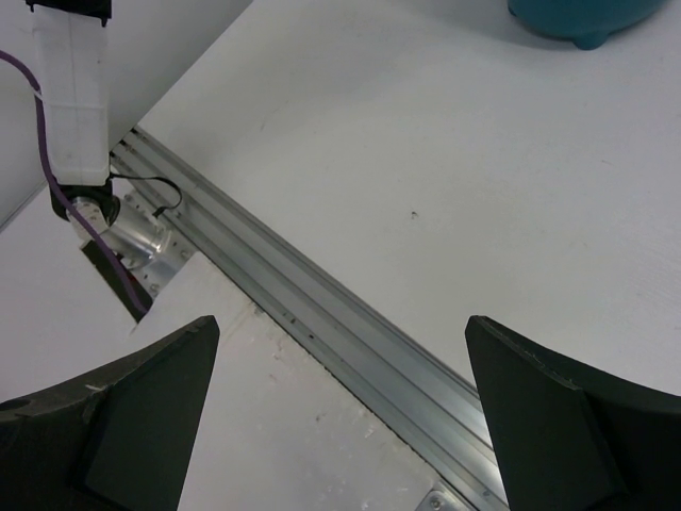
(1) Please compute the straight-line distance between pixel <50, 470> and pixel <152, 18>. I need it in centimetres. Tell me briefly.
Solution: A straight line from pixel <50, 470> to pixel <152, 18> would be 86.9 cm long.
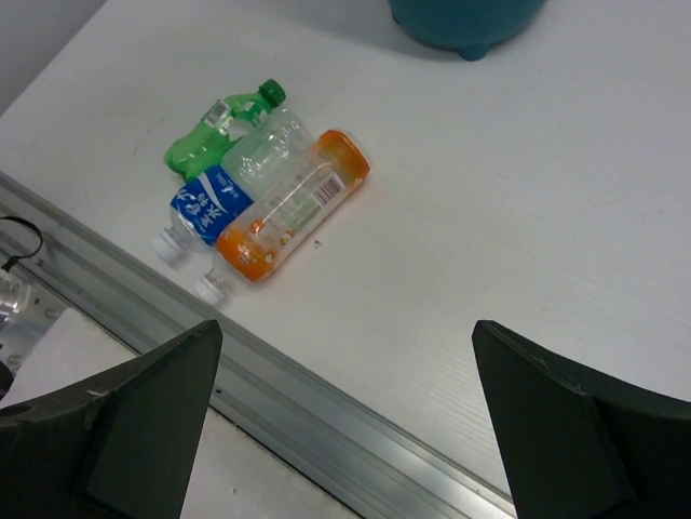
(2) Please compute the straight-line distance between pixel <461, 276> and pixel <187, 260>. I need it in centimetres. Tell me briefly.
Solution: A straight line from pixel <461, 276> to pixel <187, 260> would be 29.9 cm long.
